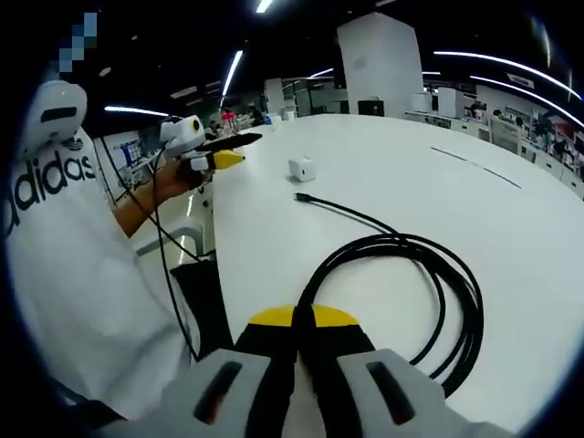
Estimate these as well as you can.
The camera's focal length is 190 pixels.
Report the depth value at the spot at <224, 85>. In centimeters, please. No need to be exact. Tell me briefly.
Maybe 495 centimeters.
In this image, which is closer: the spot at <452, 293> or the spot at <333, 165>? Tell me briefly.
That's the spot at <452, 293>.
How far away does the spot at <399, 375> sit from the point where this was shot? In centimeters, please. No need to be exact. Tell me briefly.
Maybe 5 centimeters.
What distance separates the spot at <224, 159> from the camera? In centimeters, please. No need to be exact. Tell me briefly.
Maybe 28 centimeters.
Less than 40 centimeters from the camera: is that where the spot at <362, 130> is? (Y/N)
N.
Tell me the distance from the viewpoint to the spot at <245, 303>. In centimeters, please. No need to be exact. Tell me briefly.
About 14 centimeters from the camera.
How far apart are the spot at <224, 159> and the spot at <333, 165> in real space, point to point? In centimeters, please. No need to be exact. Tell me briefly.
The distance is about 21 centimeters.
